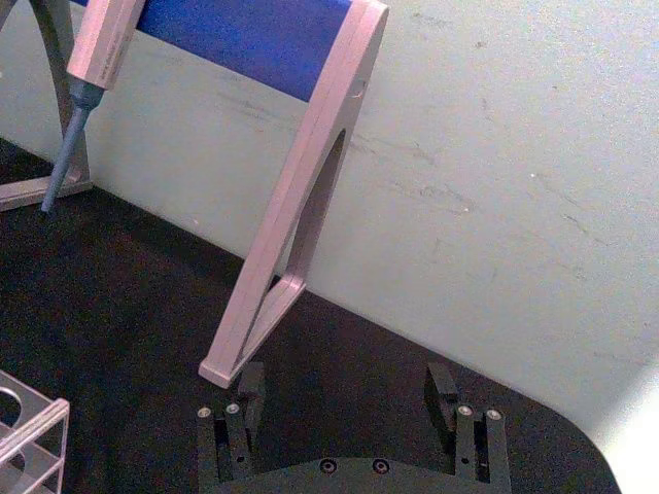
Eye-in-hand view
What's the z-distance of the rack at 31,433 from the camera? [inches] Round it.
Somewhere near 6 in.

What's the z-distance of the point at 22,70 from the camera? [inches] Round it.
Somewhere near 19 in.

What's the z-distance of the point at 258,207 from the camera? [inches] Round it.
Somewhere near 18 in.

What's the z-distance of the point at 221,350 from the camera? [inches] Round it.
Somewhere near 12 in.

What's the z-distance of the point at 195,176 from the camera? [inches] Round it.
Somewhere near 18 in.

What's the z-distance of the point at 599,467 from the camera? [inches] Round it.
Somewhere near 14 in.

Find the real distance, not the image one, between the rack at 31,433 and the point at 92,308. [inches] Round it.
I get 7 in.

